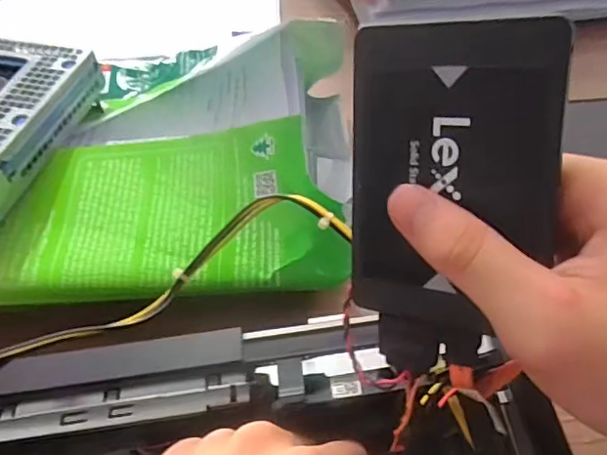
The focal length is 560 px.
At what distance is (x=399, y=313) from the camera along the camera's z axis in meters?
0.201

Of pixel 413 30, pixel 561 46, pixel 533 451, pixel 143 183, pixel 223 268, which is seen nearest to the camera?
pixel 561 46

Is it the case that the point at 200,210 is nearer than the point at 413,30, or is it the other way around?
the point at 413,30

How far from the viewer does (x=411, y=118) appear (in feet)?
0.602

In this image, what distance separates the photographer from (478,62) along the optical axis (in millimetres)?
169

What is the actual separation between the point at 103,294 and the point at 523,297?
269 mm

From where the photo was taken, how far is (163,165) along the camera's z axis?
0.378 metres

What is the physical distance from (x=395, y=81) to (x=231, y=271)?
0.188 m

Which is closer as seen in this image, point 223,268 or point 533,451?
point 533,451

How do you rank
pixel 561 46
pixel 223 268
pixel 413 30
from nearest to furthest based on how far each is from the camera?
pixel 561 46 → pixel 413 30 → pixel 223 268

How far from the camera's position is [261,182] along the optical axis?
352 mm

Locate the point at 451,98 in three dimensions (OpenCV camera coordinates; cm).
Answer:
(4.7, -4.1, 17.5)

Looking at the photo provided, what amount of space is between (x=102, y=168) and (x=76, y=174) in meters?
0.016

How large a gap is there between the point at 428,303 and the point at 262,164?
183 mm

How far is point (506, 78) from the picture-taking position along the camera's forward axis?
16.5cm

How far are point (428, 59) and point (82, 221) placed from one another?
26.5cm

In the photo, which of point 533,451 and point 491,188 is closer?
point 491,188

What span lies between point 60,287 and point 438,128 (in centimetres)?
26.1

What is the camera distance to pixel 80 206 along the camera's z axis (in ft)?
1.219

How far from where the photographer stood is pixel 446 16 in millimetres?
595

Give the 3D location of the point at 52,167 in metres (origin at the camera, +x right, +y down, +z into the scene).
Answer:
(-0.164, -0.039, 0.385)

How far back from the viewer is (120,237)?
0.358 m

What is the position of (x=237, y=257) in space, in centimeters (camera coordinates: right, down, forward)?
(-3.9, 1.8, 34.3)
